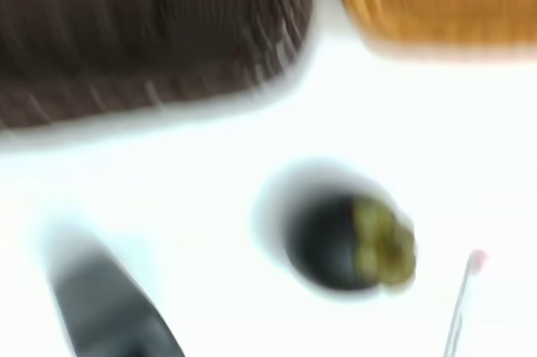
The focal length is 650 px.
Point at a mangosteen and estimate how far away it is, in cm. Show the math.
Position in the image: (346, 241)
Edge pixels: (286, 242), (414, 242)
Size in pixels = 414 − 286 = 128 px
True size ≈ 6.2 cm
Depth = focal length × true size / size in pixels = 650 × 6.2 / 128 = 31.5 cm
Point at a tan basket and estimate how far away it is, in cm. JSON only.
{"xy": [462, 8], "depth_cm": 34.4}
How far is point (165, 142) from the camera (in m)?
0.33
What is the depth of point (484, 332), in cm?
42.9
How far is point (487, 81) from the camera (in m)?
0.39
